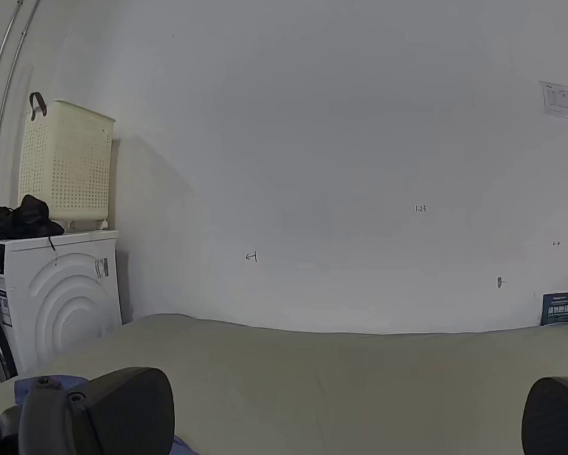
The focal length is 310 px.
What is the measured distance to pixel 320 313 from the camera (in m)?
1.158

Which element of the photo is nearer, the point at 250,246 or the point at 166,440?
the point at 166,440

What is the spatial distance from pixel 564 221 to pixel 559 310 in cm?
38.5

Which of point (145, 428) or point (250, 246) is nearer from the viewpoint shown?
point (145, 428)

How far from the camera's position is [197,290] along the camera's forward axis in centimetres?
128.1

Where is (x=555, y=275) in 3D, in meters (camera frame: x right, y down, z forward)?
(1.096, 0.202, 0.928)

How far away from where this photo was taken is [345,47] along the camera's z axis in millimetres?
1112

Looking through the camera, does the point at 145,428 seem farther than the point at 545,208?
No

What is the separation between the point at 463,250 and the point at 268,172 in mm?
802

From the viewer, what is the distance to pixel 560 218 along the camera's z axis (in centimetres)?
92.1

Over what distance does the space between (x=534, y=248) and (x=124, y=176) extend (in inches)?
71.37

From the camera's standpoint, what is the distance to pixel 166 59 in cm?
130.5

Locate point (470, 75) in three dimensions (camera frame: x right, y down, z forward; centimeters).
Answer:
(72.0, -62.6, 99.7)

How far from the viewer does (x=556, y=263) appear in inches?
36.49

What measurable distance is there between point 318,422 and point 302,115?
3.367 feet

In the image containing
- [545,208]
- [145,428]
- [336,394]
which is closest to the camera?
[145,428]

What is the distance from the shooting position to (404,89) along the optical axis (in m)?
1.063

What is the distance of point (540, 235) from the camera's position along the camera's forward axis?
94.7 cm

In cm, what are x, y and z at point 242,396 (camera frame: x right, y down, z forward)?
(-11.2, 38.6, 65.8)

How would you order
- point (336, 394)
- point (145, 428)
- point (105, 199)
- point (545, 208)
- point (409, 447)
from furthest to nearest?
1. point (105, 199)
2. point (545, 208)
3. point (336, 394)
4. point (409, 447)
5. point (145, 428)

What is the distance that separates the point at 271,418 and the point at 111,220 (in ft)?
3.997

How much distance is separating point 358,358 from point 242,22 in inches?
55.79

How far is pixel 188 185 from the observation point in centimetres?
127.9
